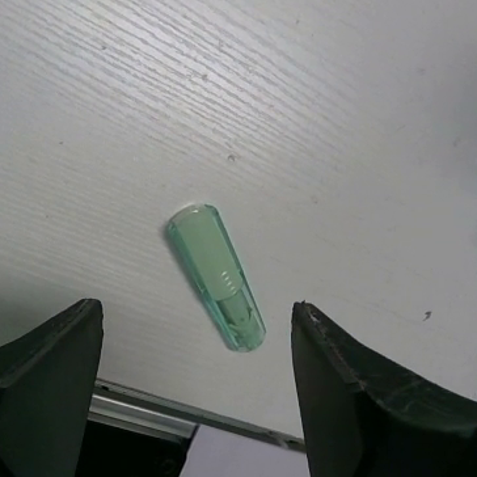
real length of the mint-green stick located at (216, 274) in cm? 8.7 cm
gripper aperture needed for the mint-green stick located at (216, 274) in cm? 2.7 cm
